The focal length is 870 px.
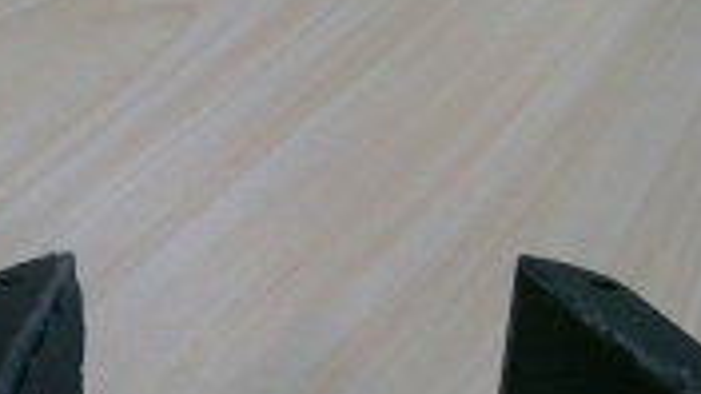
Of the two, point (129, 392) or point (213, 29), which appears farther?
point (213, 29)

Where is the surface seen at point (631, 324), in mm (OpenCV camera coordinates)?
(27, 13, 88)

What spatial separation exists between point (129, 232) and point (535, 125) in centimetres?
12.7

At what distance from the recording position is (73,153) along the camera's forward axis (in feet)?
0.638

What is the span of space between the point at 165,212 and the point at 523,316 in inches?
4.33

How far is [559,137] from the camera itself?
259 millimetres

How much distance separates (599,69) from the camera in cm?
28.9

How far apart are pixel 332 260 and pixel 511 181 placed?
0.063 meters

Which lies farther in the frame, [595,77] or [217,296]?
[595,77]

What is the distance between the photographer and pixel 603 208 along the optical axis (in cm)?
24.3

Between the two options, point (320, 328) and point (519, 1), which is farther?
point (519, 1)

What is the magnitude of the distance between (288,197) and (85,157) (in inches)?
1.92

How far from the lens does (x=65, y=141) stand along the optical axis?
0.644ft

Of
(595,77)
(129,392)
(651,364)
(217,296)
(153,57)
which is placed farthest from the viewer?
(595,77)

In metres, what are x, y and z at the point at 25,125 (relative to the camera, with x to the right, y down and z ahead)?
(-0.076, -0.017, 0.195)

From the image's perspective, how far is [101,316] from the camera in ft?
0.551

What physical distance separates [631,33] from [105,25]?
0.178 m

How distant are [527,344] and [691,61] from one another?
0.778ft

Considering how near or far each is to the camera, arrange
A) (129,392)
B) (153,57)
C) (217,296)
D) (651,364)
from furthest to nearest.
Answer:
(153,57) → (217,296) → (129,392) → (651,364)

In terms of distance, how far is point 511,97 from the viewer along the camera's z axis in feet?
0.868

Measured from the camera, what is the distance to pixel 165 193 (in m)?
0.196

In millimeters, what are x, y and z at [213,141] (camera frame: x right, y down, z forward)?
(-34, -14, 212)

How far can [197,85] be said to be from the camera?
22.4 cm
